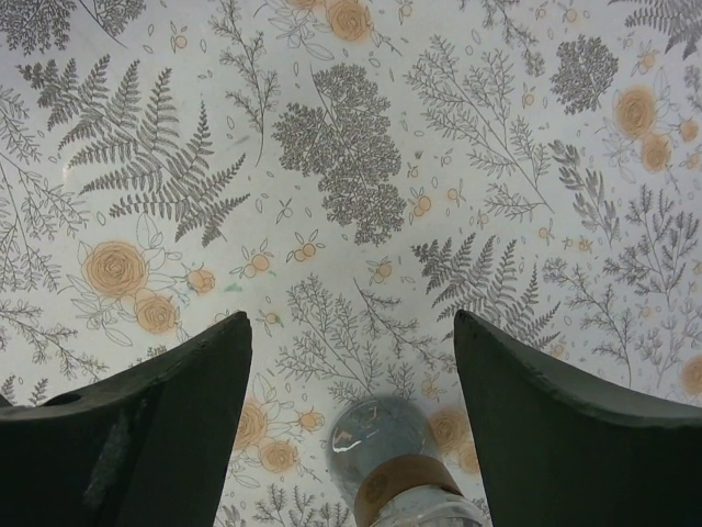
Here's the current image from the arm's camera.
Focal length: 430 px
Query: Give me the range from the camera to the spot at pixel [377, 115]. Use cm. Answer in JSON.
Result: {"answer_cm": 31.6}
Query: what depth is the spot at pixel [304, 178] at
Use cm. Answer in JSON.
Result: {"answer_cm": 31.3}
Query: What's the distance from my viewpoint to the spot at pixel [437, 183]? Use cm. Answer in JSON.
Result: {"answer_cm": 33.3}
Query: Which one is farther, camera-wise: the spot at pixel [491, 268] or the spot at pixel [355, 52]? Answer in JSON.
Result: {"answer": "spot at pixel [491, 268]"}
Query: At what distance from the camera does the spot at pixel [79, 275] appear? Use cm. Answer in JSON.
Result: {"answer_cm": 29.2}
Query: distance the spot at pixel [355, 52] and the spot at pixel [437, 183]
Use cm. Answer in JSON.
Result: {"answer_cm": 11.3}
